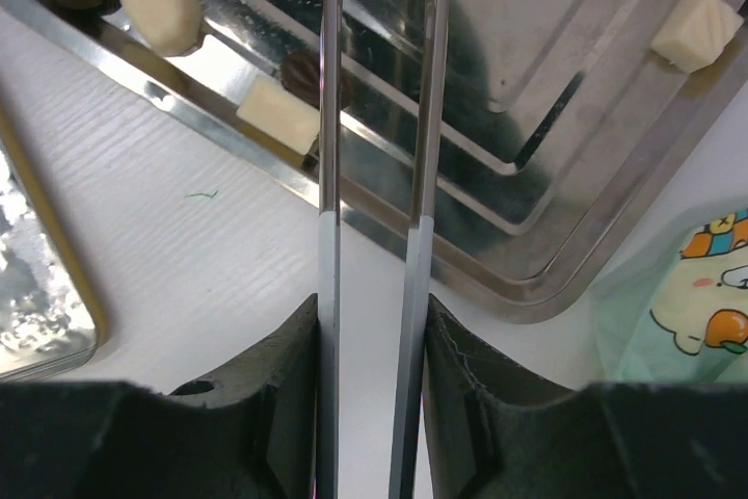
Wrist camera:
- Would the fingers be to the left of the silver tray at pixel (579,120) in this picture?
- Yep
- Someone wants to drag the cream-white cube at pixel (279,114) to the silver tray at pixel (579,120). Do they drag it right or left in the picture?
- Right
